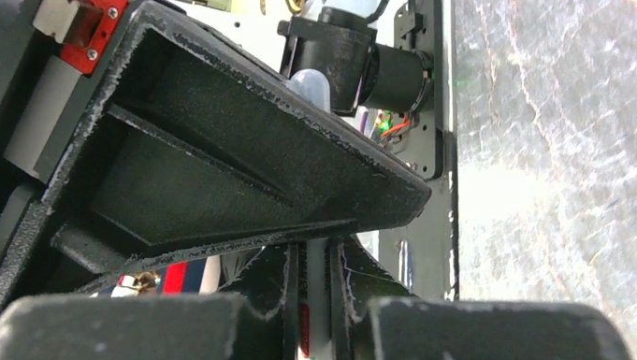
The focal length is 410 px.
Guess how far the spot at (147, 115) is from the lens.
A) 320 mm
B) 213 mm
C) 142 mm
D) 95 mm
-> D)
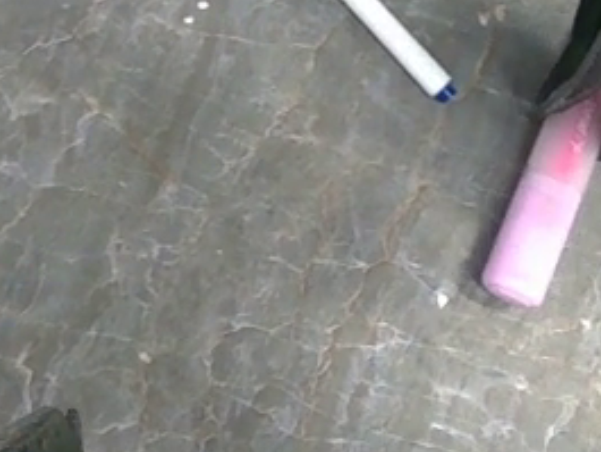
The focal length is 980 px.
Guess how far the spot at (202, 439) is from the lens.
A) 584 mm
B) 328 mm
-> B)
